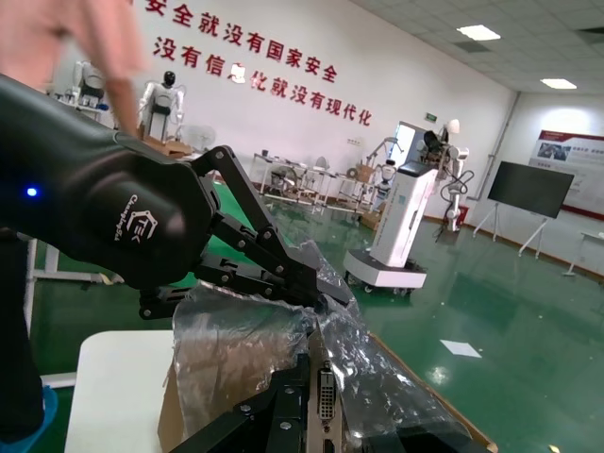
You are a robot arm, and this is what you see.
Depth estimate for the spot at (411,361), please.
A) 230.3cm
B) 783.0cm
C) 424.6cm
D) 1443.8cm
A
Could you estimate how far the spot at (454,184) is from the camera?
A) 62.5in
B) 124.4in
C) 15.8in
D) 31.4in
B
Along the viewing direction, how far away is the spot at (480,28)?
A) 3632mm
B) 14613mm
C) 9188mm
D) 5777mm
D
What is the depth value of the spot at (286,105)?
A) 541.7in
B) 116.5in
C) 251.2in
C
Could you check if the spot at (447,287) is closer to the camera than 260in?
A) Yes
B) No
A
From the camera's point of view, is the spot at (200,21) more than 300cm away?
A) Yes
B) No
A
